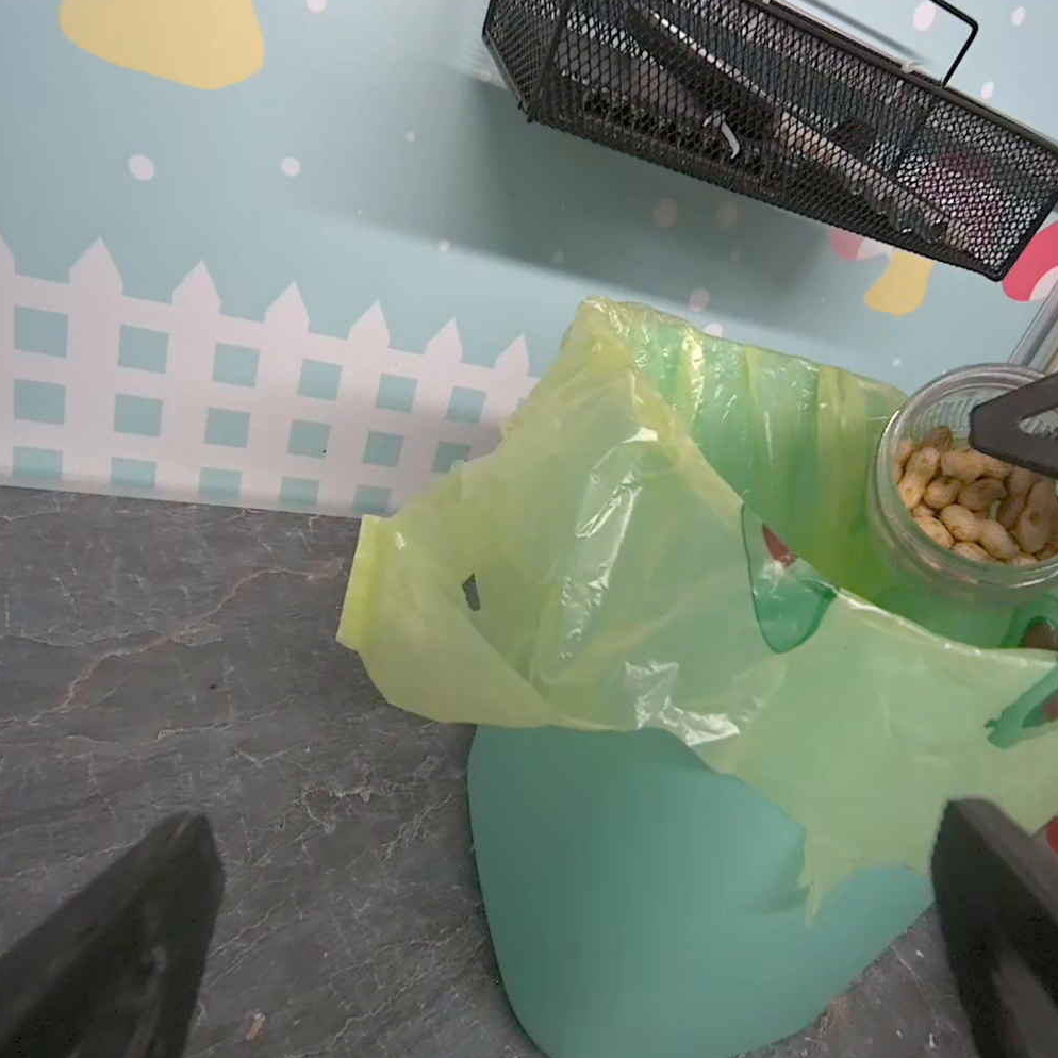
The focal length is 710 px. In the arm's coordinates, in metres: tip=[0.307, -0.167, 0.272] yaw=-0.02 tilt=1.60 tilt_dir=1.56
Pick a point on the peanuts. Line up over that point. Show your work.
Peanuts: pixel (972, 509)
Spot straight below the gripper: below the image
Gap right in the image ~ 0.163 m
Gap up in the image ~ 0.175 m
Image right, in the arm's axes = (cos(yaw), sin(yaw)) = (cos(-0.02), sin(-0.02)) = (1.000, -0.020)
Image up, in the arm's axes = (-sin(yaw), cos(yaw)) = (0.020, 1.000)
Move = gap right * image right + gap up * image up = 0.163 * (1.000, -0.020) + 0.175 * (0.020, 1.000) = (0.167, 0.172) m
Goal = tip + move = (0.307, -0.167) + (0.167, 0.172) = (0.474, 0.005) m
Distance to move = sqrt(0.167**2 + 0.172**2) = 0.240 m
Lined up to begin with (within 0.02 m)? 0.240 >= 0.02, so no
